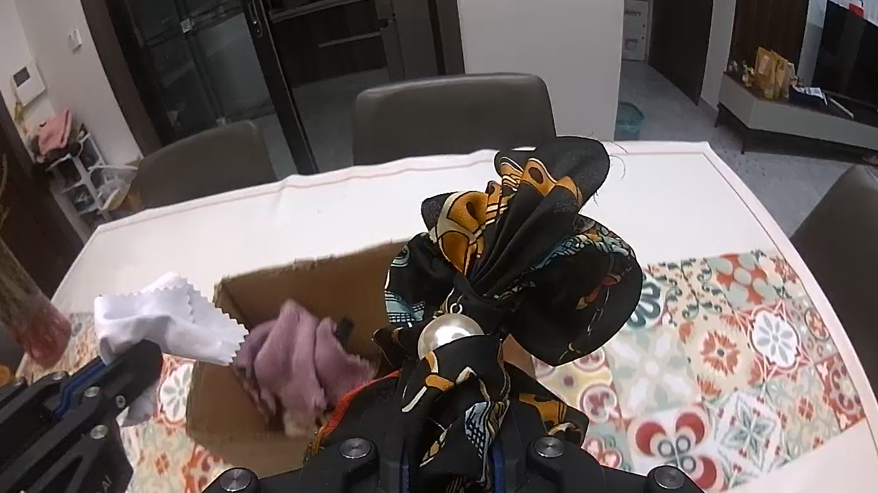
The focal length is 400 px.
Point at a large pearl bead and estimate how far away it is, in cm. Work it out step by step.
Location: (446, 337)
Opposite edges: (418, 342), (472, 320)
Size in the image = √((472 − 418)² + (342 − 320)²) = 58 px
Real size ≈ 1.5 cm
Depth = focal length × real size / size in the image = 400 × 1.5 / 58 = 10.3 cm
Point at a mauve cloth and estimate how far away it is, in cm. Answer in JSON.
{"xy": [301, 365], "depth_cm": 29.7}
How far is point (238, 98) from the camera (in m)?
1.505
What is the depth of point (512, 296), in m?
0.105
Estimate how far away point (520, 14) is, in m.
1.155
